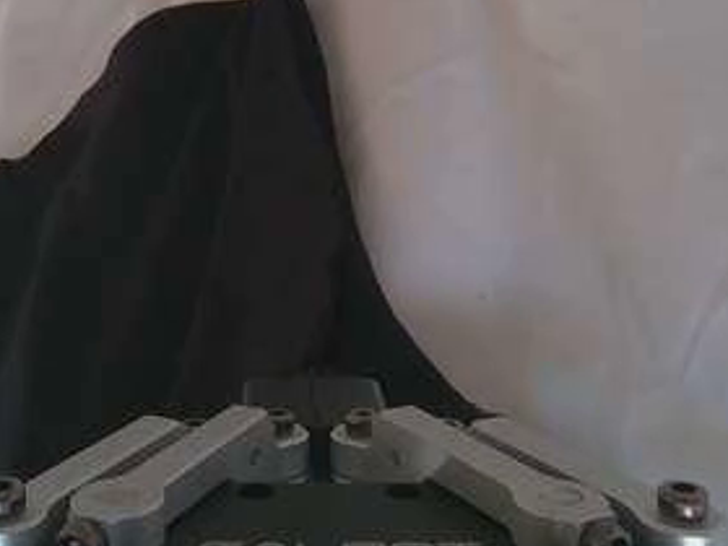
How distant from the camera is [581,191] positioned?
0.823 feet

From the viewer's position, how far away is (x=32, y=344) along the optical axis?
35.5 centimetres

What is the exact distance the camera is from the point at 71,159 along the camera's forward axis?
0.402 metres

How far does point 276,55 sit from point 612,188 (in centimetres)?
13.6

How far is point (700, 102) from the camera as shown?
23.9 centimetres

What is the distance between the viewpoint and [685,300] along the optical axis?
22.3 cm

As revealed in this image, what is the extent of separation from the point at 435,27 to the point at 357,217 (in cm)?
6.4

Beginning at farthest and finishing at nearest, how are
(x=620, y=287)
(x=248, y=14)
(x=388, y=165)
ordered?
1. (x=248, y=14)
2. (x=388, y=165)
3. (x=620, y=287)

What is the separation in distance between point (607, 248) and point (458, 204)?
0.047 meters

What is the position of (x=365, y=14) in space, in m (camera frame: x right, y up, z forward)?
(0.000, 0.086, 0.334)

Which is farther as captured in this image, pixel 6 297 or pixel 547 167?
pixel 6 297

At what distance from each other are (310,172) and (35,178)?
160 mm

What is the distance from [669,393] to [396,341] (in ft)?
0.233

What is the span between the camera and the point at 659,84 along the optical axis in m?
0.248

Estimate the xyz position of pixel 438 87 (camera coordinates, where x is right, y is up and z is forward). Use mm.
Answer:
(21, 54, 296)

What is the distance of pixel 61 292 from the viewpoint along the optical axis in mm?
358

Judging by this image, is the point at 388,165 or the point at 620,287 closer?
the point at 620,287

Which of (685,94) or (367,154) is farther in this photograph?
(367,154)

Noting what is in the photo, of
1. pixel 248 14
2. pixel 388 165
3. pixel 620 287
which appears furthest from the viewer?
pixel 248 14

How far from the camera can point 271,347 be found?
287 mm

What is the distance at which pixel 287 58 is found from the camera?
0.332 meters

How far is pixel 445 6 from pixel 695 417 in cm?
14.9

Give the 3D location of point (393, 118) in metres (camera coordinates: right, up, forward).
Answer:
(0.009, 0.046, 0.303)
